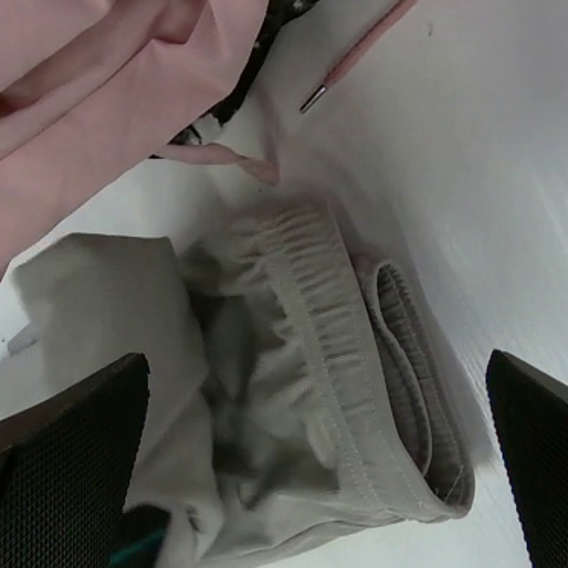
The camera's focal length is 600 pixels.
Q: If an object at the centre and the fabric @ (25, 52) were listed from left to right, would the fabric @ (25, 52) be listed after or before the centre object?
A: before
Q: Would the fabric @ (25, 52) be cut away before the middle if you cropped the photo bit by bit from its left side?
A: yes
